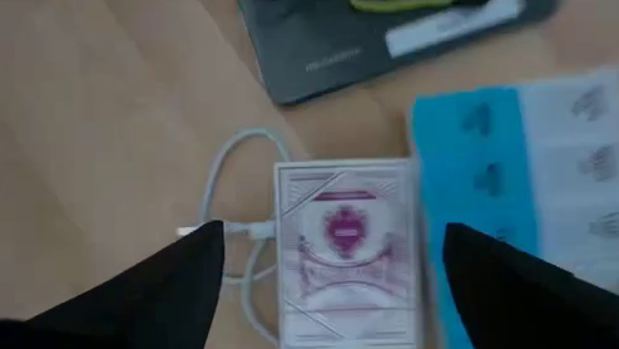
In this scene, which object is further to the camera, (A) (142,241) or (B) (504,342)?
(A) (142,241)

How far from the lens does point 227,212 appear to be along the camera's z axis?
0.221m

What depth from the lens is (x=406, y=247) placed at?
192 millimetres

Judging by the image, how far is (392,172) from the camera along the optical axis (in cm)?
19.0

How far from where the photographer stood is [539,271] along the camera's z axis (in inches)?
3.01

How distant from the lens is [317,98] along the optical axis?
0.216m

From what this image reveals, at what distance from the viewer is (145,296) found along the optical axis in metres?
0.064

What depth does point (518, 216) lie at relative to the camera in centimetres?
18.2

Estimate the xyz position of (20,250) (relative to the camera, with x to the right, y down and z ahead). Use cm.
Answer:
(-16.6, 4.3, 22.7)

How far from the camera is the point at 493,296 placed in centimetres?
8.5

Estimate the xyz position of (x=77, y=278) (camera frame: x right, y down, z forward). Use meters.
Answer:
(-0.131, 0.058, 0.225)

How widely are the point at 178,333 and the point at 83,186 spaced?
18.7 centimetres

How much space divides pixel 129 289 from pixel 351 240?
5.33 inches

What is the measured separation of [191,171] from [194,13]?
0.283 feet

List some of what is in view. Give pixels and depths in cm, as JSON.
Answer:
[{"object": "card box", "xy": [342, 254], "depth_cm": 19.2}, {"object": "pill organizer", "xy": [546, 180], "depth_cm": 20.6}]

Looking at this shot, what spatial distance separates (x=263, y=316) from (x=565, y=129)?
18.4 centimetres

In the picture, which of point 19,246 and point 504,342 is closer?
point 504,342

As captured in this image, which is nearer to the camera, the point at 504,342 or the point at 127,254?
the point at 504,342
